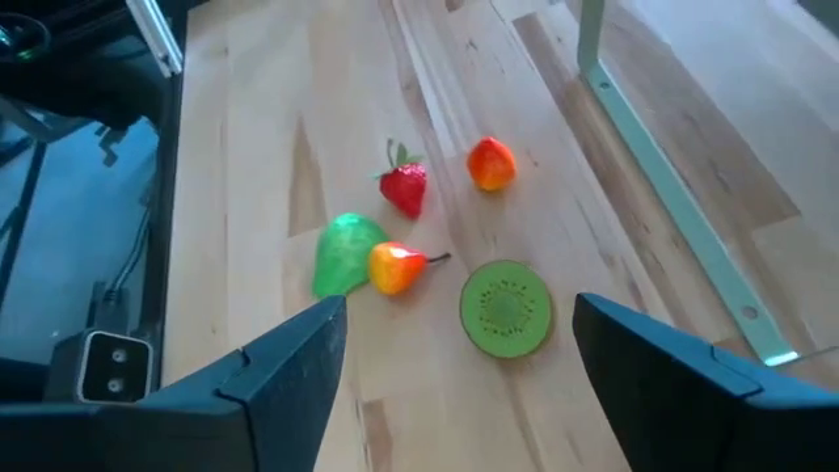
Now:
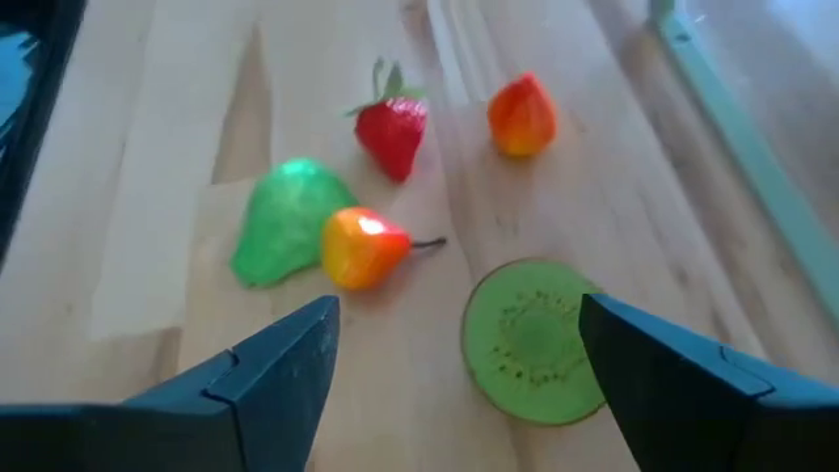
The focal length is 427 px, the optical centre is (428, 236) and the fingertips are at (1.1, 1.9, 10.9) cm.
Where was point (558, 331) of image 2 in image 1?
[515, 302]
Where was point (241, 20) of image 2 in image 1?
[288, 116]
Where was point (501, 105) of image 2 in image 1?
[475, 159]
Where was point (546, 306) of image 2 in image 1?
[507, 288]
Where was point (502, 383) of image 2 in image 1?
[487, 338]
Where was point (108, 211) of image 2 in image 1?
[224, 264]
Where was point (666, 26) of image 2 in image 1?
[592, 78]
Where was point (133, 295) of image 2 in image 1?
[251, 317]
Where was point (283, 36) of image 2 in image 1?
[320, 123]
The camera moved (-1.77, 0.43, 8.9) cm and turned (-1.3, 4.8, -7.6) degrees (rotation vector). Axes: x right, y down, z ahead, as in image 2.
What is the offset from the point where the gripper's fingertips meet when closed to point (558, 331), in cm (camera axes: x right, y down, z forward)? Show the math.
In image 1: (515, 302)
Lens distortion: small
Corrected for the turn = (515, 302) rotated by (1.3, -4.8, 7.6) degrees = (469, 300)
Shift in x = 469 - 558 = -89 px
Pixels from centre = 469 - 428 = 41 px
Depth = (focal length · move right - pixels from centre · move ahead) / shift = (427 · (-1.77) - 41 · 8.9) / (-89) = (-755.79 - 364.9) / (-89) = -1120.69 / (-89) = 12.6 cm
Right of the camera = (x - centre x) · depth / focal length = (558 - 428) · 12.6 / 427 = 3.8 cm
Down from the camera = (y - centre y) · depth / focal length = (331 - 236) · 12.6 / 427 = 2.8 cm
From the fingertips = (right, down, depth) - fingertips = (3.8, 2.8, 12.6) - (1.1, 1.9, 10.9) = (2.7, 0.9, 1.7) cm
Is that point where the fingertips would close? maybe
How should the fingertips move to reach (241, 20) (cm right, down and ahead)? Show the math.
In image 1: (288, 116)
Lens distortion: small
Corrected for the turn = (288, 116) rotated by (1.3, -4.8, 7.6) degrees = (265, 81)
Shift in y = 81 - 20 = 61 px
Pixels from centre = 81 - 236 = -155 px
Depth = (focal length · move down - pixels from centre · move ahead) / shift = (427 · 0.43 - (-155) · 8.9) / 61 = (183.61 - (-1379.5)) / 61 = 1563.11 / 61 = 25.6 cm
Right of the camera ≈ -11.3 cm
Down from the camera ≈ -13.1 cm
From the fingertips = (right, down, depth) - fingertips = (-11.3, -13.1, 25.6) - (1.1, 1.9, 10.9) = (-12.4, -15.0, 14.7) cm
Is that point where the fingertips would close? no
